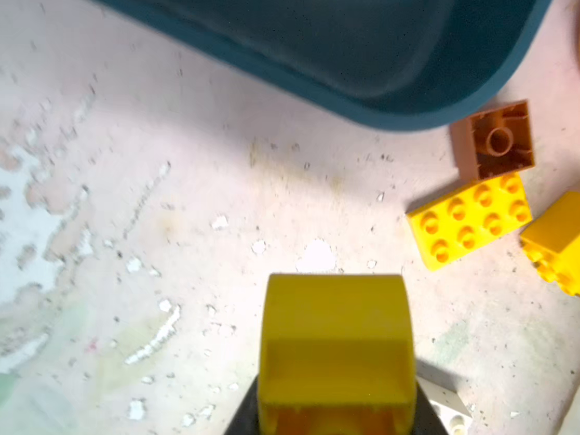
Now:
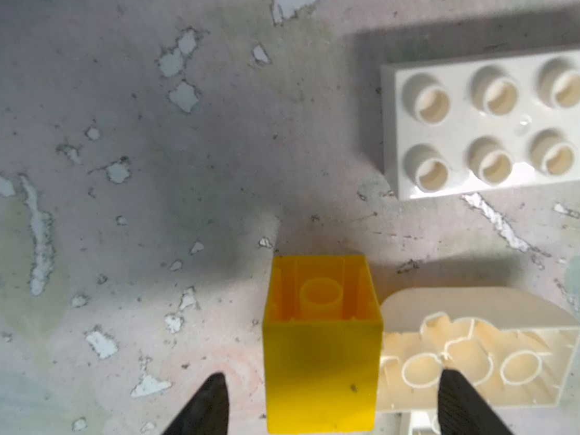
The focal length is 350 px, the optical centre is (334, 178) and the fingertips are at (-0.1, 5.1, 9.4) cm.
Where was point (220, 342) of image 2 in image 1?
out of view
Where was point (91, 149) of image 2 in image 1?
[221, 314]
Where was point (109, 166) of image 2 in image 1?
[223, 326]
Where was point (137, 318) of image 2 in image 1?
[170, 406]
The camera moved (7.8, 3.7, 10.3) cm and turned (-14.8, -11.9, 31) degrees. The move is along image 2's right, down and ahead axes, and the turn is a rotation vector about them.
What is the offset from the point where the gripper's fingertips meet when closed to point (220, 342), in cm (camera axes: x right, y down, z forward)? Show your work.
Same point in image 1: out of view, so can't triangulate
Estimated depth ~ 12.7 cm
Right of the camera ~ -4.1 cm
Down from the camera ~ 5.5 cm
From the fingertips = (right, down, depth) - fingertips = (-4.1, 5.5, 12.7) - (-0.1, 5.1, 9.4) = (-4.0, 0.4, 3.3) cm
Between the fingers? no
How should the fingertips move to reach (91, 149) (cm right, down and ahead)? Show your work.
Same point in image 1: (221, 314)
Lens distortion: small
With the camera's turn undone = (221, 314) rotated by (14.8, 11.9, -31) degrees = (354, 235)
Parallax in x = 354 - 91 = 263 px
Pixels from centre = 354 - 334 = 20 px
Depth = (focal length * move right - pixels from centre * move ahead) / parallax = (350 * 7.8 - 20 * 10.3) / 263 = (2730 - 206) / 263 = 2524 / 263 = 9.6 cm
Right of the camera = (x - centre x) * depth / focal length = (91 - 334) * 9.6 / 350 = -6.7 cm
Down from the camera = (y - centre y) * depth / focal length = (149 - 178) * 9.6 / 350 = -0.8 cm
From the fingertips = (right, down, depth) - fingertips = (-6.7, -0.8, 9.6) - (-0.1, 5.1, 9.4) = (-6.6, -5.9, 0.2) cm
Between the fingers? no
